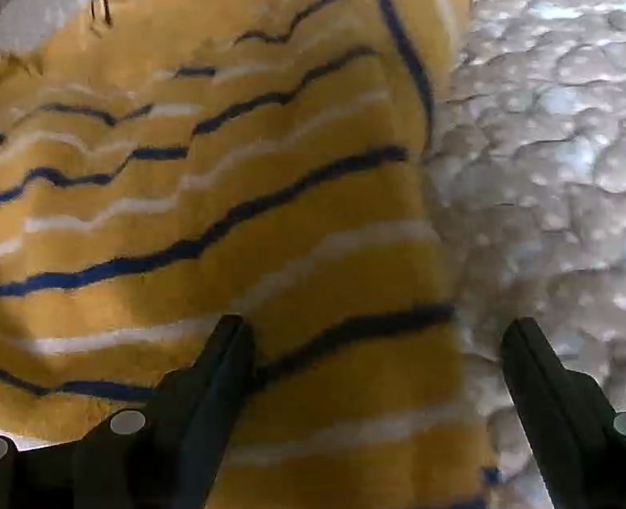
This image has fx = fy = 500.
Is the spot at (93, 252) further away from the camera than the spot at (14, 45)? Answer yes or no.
no
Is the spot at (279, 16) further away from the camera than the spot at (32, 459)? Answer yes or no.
yes
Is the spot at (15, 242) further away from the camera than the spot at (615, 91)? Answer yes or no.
yes
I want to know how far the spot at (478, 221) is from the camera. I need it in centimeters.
13.1 cm
